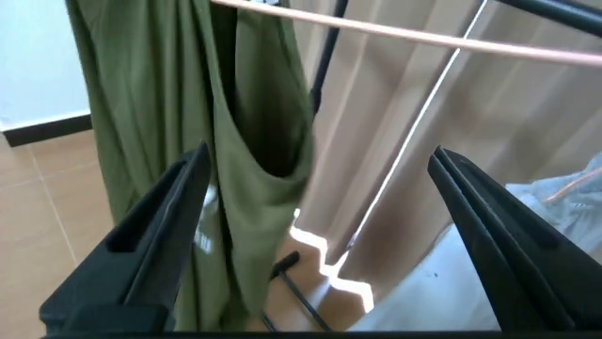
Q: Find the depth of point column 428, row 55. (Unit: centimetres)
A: 62.6 cm
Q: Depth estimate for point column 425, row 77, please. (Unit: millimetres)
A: 650 mm
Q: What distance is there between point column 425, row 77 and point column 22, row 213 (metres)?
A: 1.537 m
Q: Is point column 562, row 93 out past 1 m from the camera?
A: no
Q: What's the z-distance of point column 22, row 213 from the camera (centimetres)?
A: 121.3 cm
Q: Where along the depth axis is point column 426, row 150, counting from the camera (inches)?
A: 28.5 in
